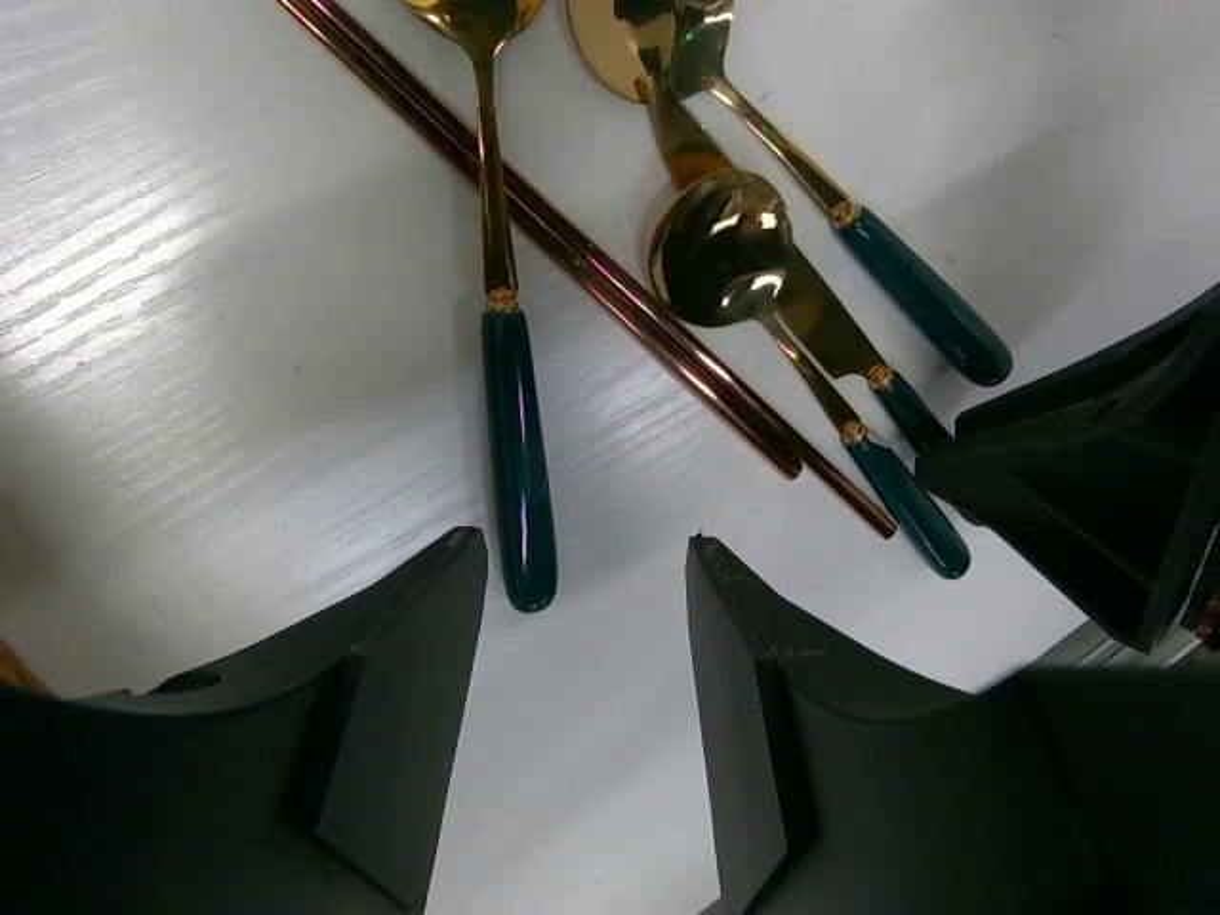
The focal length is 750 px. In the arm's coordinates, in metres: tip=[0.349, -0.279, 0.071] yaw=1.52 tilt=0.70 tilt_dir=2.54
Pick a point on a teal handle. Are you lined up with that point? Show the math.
Teal handle: at (515, 420)
Where the gripper would land if it went straight down: (512, 479)
Offset right in the image: about 0.001 m
Offset up in the image: about 0.015 m
Image right, in the arm's axes = (cos(yaw), sin(yaw)) = (cos(1.52), sin(1.52)) = (0.051, 0.999)
Image up, in the arm's axes = (-sin(yaw), cos(yaw)) = (-0.999, 0.051)
Move = offset right * image right + offset up * image up = 0.001 * (0.051, 0.999) + 0.015 * (-0.999, 0.051) = (-0.015, 0.002) m
Target = tip + move = (0.349, -0.279) + (-0.015, 0.002) = (0.334, -0.277) m
Length of the move = sqrt((-0.015)^2 + 0.002^2) = 0.015 m
Lined up (within 0.02 m)? 0.015 < 0.02, so yes
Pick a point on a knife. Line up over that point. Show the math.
Knife: at (692, 157)
Where the gripper would land if it went straight down: (512, 479)
Offset right in the image: about 0.050 m
Offset up in the image: about 0.079 m
Image right, in the arm's axes = (cos(yaw), sin(yaw)) = (cos(1.52), sin(1.52)) = (0.051, 0.999)
Image up, in the arm's axes = (-sin(yaw), cos(yaw)) = (-0.999, 0.051)
Move = offset right * image right + offset up * image up = 0.050 * (0.051, 0.999) + 0.079 * (-0.999, 0.051) = (-0.076, 0.054) m
Target = tip + move = (0.349, -0.279) + (-0.076, 0.054) = (0.273, -0.225) m
Length of the move = sqrt((-0.076)^2 + 0.054^2) = 0.093 m
Lined up before moving (within 0.02 m)? 0.093 >= 0.02, so no
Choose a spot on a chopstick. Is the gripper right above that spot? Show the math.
Chopstick: at (696, 366)
Where the gripper would land if it went straight down: (512, 479)
Offset right in the image: about 0.057 m
Offset up in the image: about 0.024 m
Image right, in the arm's axes = (cos(yaw), sin(yaw)) = (cos(1.52), sin(1.52)) = (0.051, 0.999)
Image up, in the arm's axes = (-sin(yaw), cos(yaw)) = (-0.999, 0.051)
Move = offset right * image right + offset up * image up = 0.057 * (0.051, 0.999) + 0.024 * (-0.999, 0.051) = (-0.021, 0.058) m
Target = tip + move = (0.349, -0.279) + (-0.021, 0.058) = (0.328, -0.221) m
Length of the move = sqrt((-0.021)^2 + 0.058^2) = 0.062 m
Lined up (within 0.02 m)? 0.062 >= 0.02, so no
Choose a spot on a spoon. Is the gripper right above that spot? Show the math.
Spoon: at (481, 27)
Where the gripper would land if it went straight down: (512, 479)
Offset right in the image: about -0.005 m
Offset up in the image: about 0.101 m
Image right, in the arm's axes = (cos(yaw), sin(yaw)) = (cos(1.52), sin(1.52)) = (0.051, 0.999)
Image up, in the arm's axes = (-sin(yaw), cos(yaw)) = (-0.999, 0.051)
Move = offset right * image right + offset up * image up = -0.005 * (0.051, 0.999) + 0.101 * (-0.999, 0.051) = (-0.101, 0.000) m
Target = tip + move = (0.349, -0.279) + (-0.101, 0.000) = (0.248, -0.279) m
Length of the move = sqrt((-0.101)^2 + 0.000^2) = 0.101 m
Lined up (within 0.02 m)? 0.101 >= 0.02, so no
